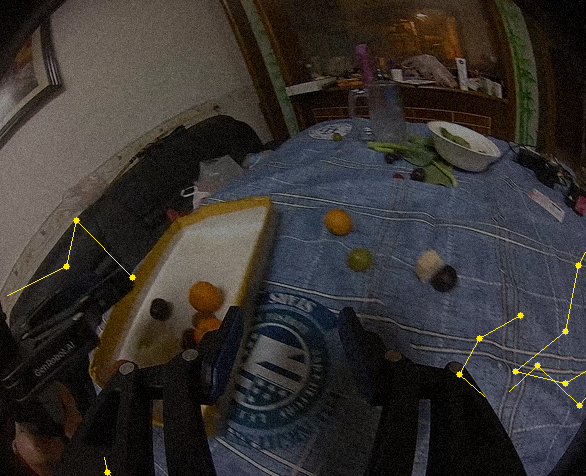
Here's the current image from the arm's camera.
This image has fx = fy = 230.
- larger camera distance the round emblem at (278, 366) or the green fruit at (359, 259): the green fruit
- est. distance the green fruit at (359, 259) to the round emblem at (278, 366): 5.0 in
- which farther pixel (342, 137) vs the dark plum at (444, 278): pixel (342, 137)
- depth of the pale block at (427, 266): 7.0 in
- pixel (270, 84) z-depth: 48.3 in
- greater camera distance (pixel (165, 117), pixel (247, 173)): pixel (165, 117)
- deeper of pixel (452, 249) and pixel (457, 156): pixel (457, 156)
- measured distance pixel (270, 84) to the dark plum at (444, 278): 63.3 in
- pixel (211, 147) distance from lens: 42.5 in
